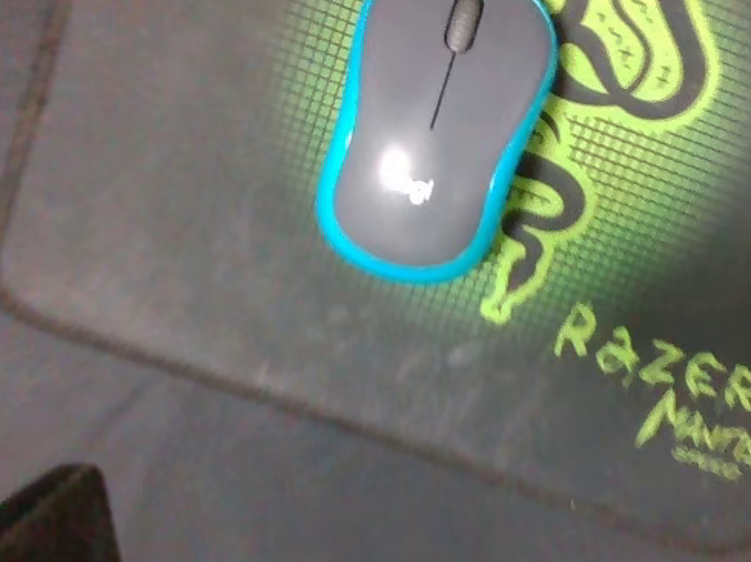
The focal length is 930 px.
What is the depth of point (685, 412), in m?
0.295
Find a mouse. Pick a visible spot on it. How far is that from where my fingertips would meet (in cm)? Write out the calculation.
Where the fingertips would meet: pixel (485, 520), depth: about 12.4 cm
Mouse: pixel (455, 49), depth: about 23.1 cm
Ahead = object depth - fingertip depth = 23.1 - 12.4 = 10.7 cm
Right of the fingertips: about -0.5 cm
Down from the fingertips: about -9.0 cm
Total distance = sqrt(ahead^2 + right^2 + down^2) = sqrt(10.7^2 + (-0.5)^2 + (-9.0)^2) = 14.0 cm
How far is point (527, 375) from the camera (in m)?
0.289
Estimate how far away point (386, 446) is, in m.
0.292
